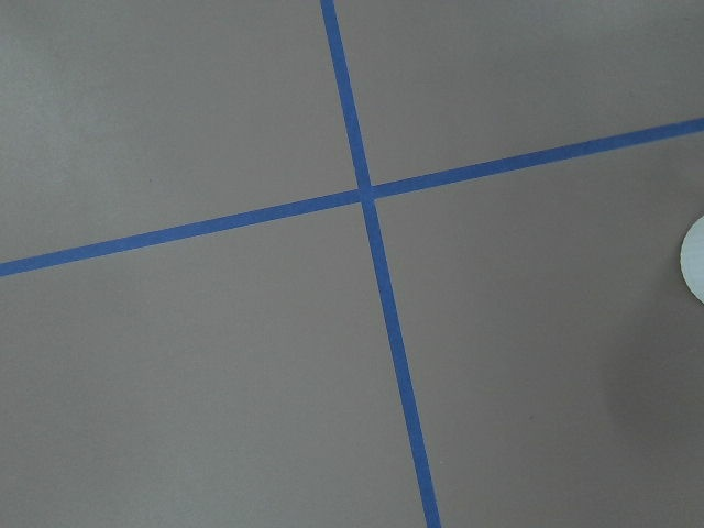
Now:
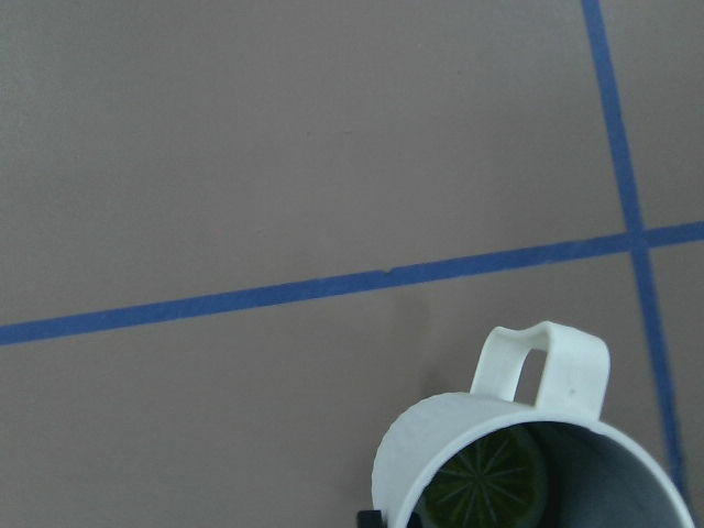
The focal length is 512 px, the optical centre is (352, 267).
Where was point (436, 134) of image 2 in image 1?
out of view
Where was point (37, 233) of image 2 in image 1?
[474, 104]
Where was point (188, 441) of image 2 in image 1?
[595, 239]
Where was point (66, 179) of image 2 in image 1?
[490, 65]
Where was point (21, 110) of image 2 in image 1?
[452, 18]
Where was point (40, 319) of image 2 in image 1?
[483, 162]
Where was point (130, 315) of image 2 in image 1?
[545, 155]
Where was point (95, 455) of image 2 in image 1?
[531, 251]
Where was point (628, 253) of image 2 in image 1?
out of view
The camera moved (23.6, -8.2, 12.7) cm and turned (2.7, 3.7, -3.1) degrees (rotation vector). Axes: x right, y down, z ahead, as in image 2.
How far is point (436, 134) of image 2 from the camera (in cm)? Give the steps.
Match in image 1: out of view, so can't triangulate
Depth ≈ 27.6 cm
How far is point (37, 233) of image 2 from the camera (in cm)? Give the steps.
Match in image 1: (474, 104)
Lens distortion: small
Without the rotation = (474, 104) rotated by (-2.7, -3.7, 3.1) degrees = (446, 138)
Disparity in x = 446 − 37 = 409 px
Pixels from centre = 446 − 352 = 94 px
Depth = (focal length × move right − pixels from centre × move ahead) / disparity = (512 × 23.6 − 94 × 12.7) / 409 = (12083.2 − 1193.8) / 409 = 10889.4 / 409 = 26.6 cm
